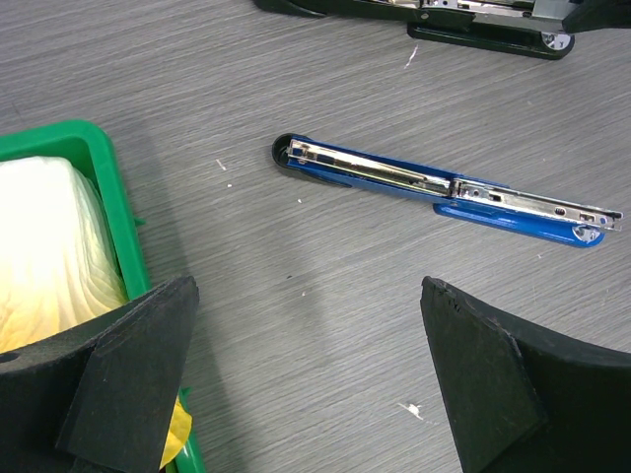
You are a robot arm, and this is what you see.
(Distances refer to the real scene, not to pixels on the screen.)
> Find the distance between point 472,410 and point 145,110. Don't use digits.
thirty centimetres
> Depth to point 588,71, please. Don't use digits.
thirty-five centimetres
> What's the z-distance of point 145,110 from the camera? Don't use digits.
thirty centimetres
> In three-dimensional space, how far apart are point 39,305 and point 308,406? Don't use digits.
nineteen centimetres
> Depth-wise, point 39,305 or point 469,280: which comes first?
point 39,305
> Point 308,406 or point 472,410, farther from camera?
point 308,406
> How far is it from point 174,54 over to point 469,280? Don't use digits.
thirty centimetres
